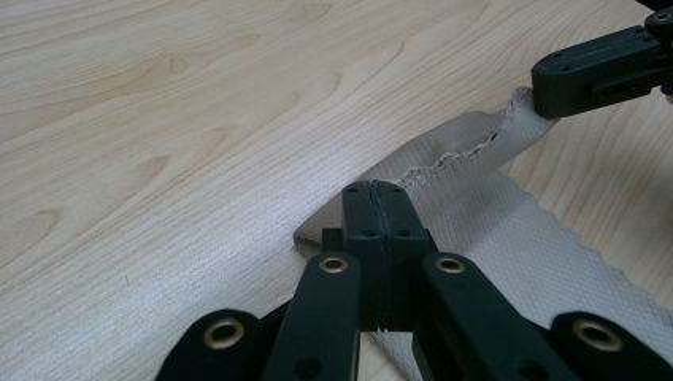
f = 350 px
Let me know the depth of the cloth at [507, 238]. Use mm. Approximately 180 mm
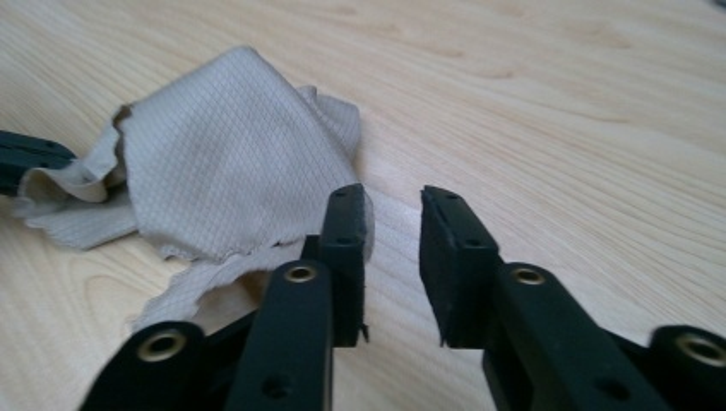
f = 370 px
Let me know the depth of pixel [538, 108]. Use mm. Approximately 202 mm
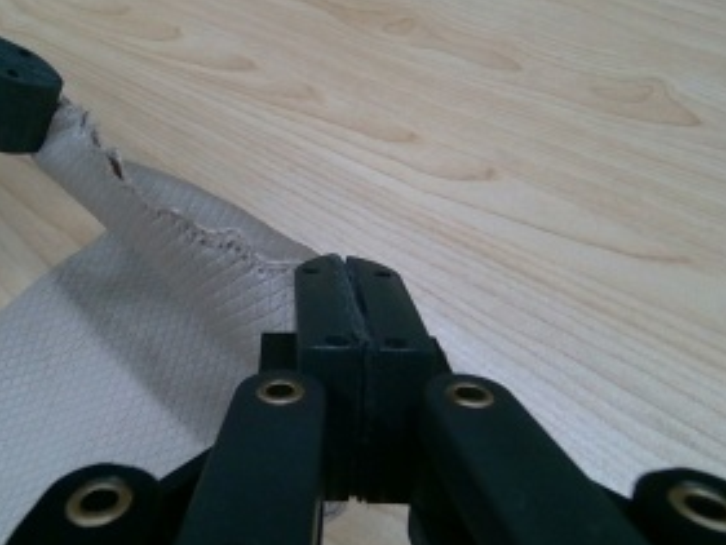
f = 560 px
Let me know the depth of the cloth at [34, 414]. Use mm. Approximately 157 mm
